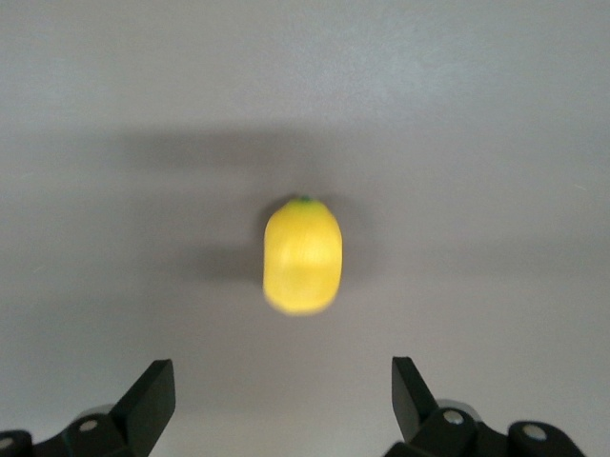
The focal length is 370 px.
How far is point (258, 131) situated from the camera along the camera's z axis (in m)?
0.28

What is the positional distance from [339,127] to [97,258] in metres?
0.23

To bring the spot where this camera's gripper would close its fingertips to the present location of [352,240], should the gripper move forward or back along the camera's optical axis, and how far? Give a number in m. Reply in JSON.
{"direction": "forward", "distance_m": 0.139}

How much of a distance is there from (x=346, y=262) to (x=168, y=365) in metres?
0.19

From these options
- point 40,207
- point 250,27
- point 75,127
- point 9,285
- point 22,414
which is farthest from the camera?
point 22,414

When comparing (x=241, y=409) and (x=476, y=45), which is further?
(x=241, y=409)

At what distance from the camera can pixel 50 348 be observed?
0.34 meters

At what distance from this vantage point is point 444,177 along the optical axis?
28.5 centimetres

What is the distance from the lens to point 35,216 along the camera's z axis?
11.81 inches

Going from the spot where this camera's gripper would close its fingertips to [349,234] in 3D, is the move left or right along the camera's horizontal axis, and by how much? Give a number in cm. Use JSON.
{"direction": "right", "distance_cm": 4.5}

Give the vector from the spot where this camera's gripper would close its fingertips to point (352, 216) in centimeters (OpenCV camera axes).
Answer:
(4.7, -7.0, 13.2)

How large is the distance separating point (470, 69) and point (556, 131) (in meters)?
0.08

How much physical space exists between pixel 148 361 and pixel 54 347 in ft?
0.29

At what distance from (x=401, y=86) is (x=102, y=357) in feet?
1.16

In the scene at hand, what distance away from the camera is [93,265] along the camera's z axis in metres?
0.31

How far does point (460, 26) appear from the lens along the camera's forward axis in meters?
0.25

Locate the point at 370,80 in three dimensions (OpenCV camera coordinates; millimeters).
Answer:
(45, -107, 263)

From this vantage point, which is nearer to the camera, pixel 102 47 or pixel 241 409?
pixel 102 47

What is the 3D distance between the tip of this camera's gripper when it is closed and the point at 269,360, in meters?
0.19

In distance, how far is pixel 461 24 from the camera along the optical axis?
0.822ft

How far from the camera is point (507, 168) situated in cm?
28.2

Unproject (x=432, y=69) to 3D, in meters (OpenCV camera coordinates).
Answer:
(0.089, -0.114, 0.260)

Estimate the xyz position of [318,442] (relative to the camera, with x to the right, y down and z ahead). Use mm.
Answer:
(12, 217, 374)

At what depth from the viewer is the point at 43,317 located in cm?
33.1

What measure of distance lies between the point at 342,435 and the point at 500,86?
0.35 m

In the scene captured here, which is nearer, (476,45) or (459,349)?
(476,45)

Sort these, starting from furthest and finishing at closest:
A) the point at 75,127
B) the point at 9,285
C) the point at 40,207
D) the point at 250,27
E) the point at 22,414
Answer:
the point at 22,414, the point at 9,285, the point at 40,207, the point at 75,127, the point at 250,27
